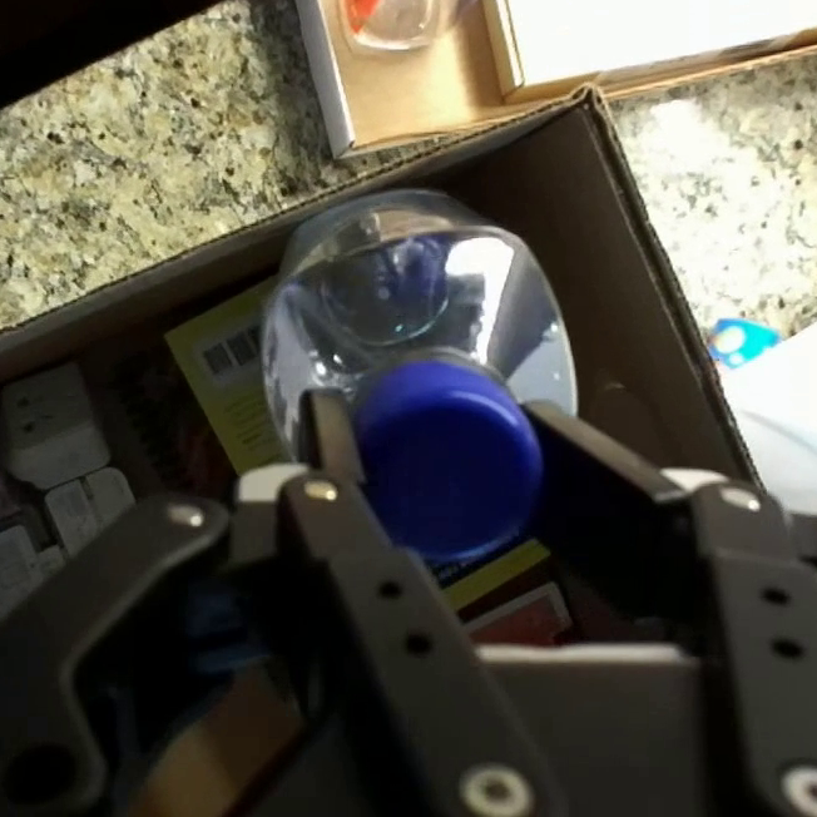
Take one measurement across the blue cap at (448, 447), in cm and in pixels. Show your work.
True size ≈ 3.4 cm
Edge pixels: (434, 362), (467, 558)
Size in pixels = √((467 - 434)² + (558 - 362)²) = 199 px
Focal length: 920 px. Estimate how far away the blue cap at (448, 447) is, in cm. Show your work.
Distance from the camera = focal length · true size / size in pixels = 920 · 3.4 / 199 = 15.7 cm
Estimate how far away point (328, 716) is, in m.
0.089
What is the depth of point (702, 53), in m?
0.532
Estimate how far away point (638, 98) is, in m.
0.558
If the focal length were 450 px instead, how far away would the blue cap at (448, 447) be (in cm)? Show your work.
Distance from the camera = focal length · true size / size in pixels = 450 · 3.4 / 199 = 7.7 cm
